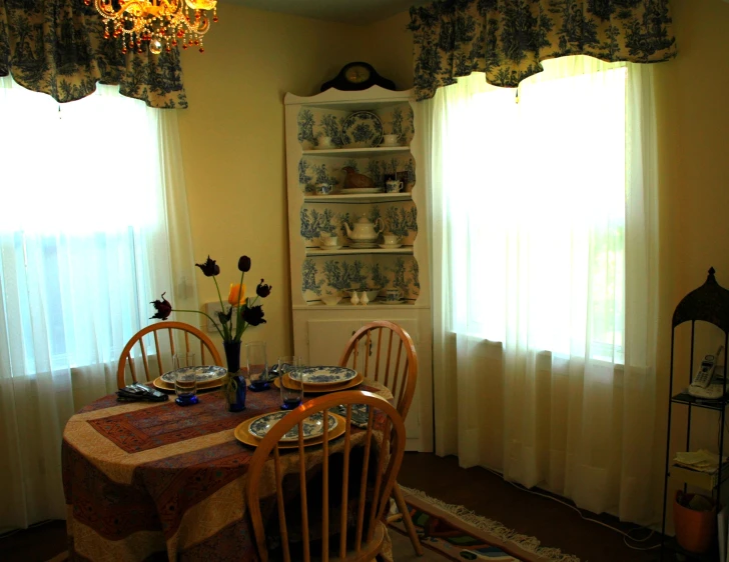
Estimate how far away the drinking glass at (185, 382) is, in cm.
227.5
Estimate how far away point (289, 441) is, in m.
1.905
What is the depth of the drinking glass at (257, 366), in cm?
235.0
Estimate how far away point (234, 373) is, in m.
2.199
